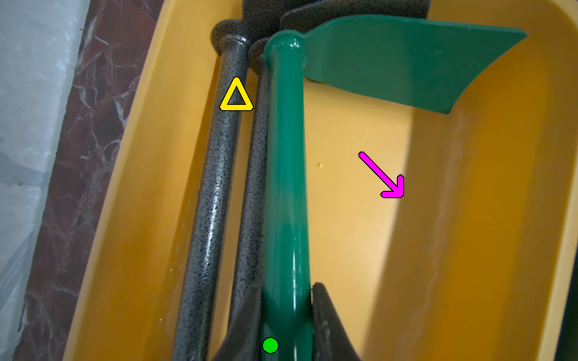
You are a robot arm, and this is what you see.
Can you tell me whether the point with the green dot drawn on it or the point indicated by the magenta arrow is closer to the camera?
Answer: the point with the green dot drawn on it
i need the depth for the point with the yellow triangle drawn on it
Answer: ~6.1 inches
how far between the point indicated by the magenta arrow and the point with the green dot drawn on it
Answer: ~5.8 inches
